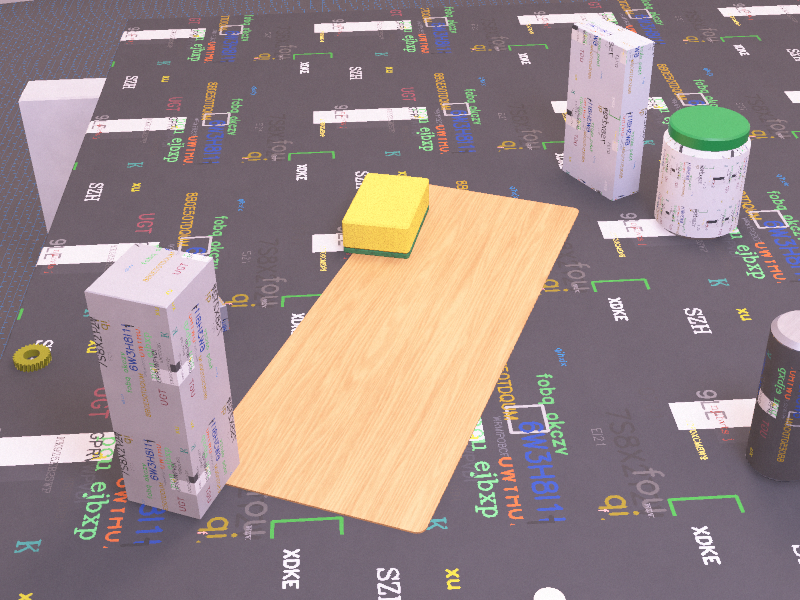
1. Width across the sponge at (386,216), please. In mm, please. Leave out the unit.
85
2. Width across the jar, please. In mm, please. Leave out the unit.
85
3. How long is the jar physically in mm? Leave out the unit.
138
4. How far is it from the sponge at (386,216) over to the box at (607,106) in mm? Leave out the unit.
271
5. Longest side of the box at (607,106) — how long in mm? Leave out the unit.
187
6. What depth would a depth sensor at the camera report for the box at (607,106) in mm? Leave out the unit.
1240
